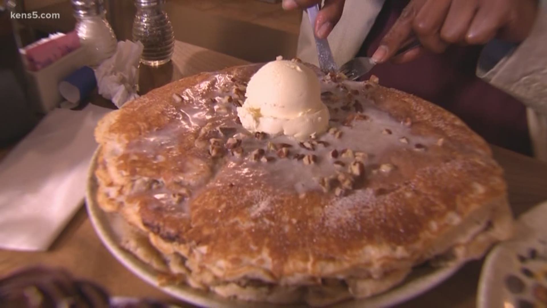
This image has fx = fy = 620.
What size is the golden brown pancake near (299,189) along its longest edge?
~30.0 centimetres.

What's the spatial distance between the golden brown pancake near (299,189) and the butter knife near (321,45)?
~21.9 centimetres.

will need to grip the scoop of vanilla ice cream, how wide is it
~6.9 centimetres.

